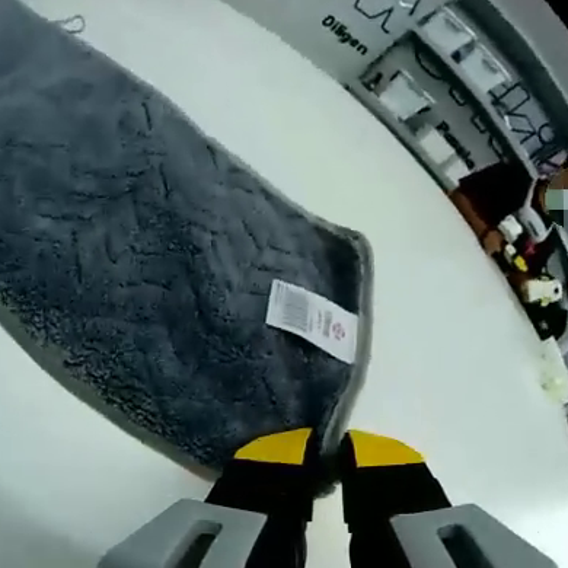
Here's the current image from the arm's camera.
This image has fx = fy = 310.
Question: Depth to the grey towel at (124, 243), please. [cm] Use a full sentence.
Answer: From where the picture was taken, the grey towel at (124, 243) is about 10.5 cm away.

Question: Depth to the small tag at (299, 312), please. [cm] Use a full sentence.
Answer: From where the picture was taken, the small tag at (299, 312) is about 14.5 cm away.

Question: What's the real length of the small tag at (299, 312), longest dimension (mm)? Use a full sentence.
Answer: In the real world, the longest dimension of the small tag at (299, 312) is about 49 mm.

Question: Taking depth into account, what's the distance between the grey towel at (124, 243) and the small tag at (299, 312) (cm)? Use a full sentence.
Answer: Measured in 3D, the distance from the grey towel at (124, 243) to the small tag at (299, 312) is 8.5 cm.

